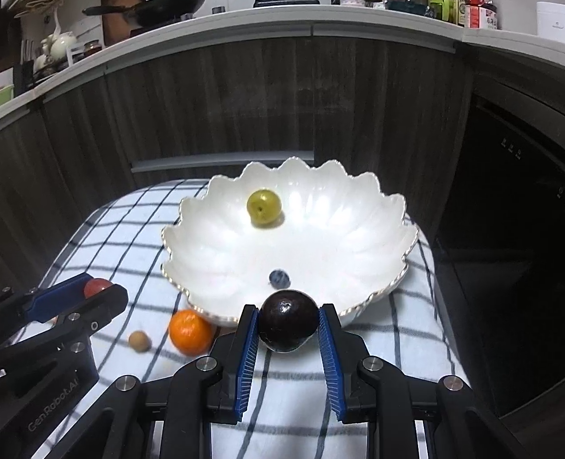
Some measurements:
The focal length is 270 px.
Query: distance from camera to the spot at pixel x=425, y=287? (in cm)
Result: About 28.6 cm.
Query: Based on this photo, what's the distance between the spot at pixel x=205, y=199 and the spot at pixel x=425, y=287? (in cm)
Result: About 30.7 cm.
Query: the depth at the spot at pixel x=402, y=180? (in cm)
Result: About 72.7 cm.
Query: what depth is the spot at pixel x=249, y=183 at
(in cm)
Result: About 40.5 cm.
